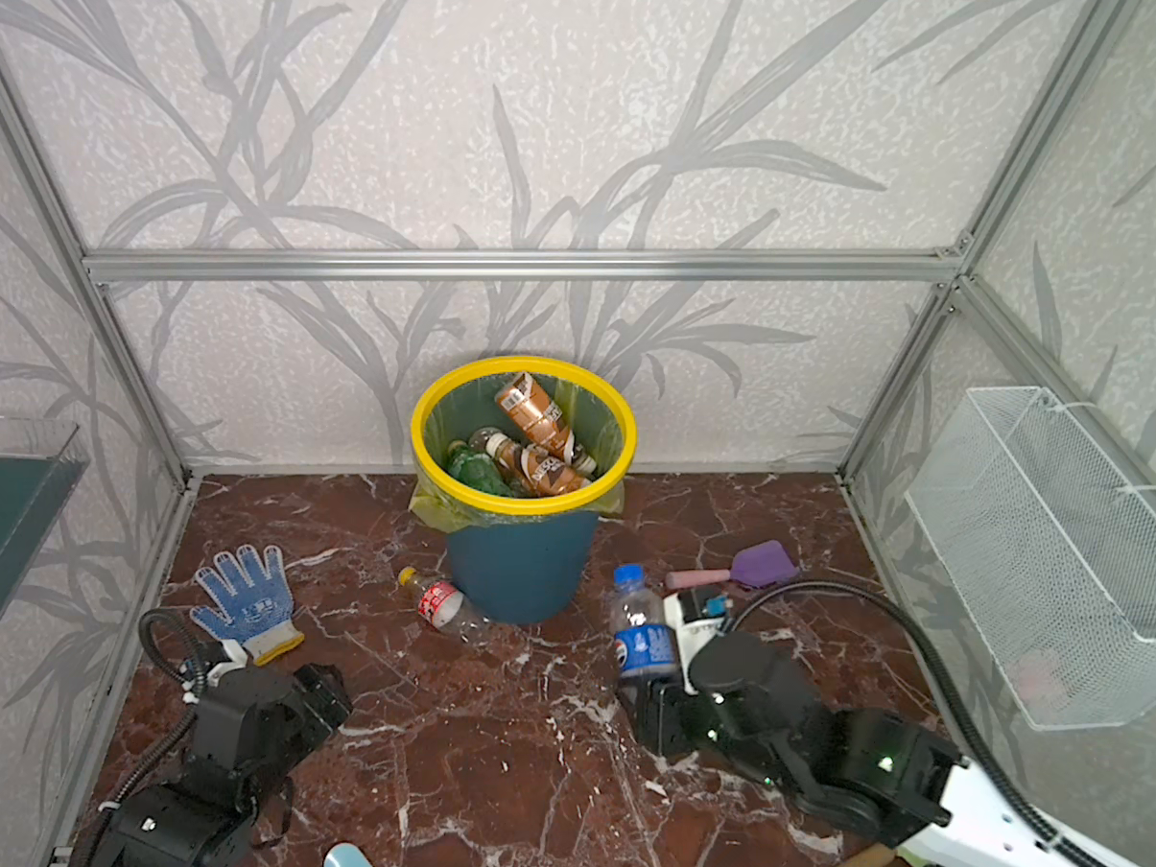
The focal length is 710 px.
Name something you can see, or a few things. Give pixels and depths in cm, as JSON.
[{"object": "purple pink toy scoop", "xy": [762, 564], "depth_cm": 110.6}]
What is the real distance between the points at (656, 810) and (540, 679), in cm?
22.4
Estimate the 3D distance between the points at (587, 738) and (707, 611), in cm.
37.1
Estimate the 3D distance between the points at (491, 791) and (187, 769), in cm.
43.7
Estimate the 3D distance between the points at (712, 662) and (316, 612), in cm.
67.4
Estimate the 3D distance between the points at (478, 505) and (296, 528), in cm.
47.5
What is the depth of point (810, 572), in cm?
111.0
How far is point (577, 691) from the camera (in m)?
0.97
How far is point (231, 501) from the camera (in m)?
1.21
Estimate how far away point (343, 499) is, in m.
1.22
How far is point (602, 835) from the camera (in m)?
0.85
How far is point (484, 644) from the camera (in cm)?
101.7
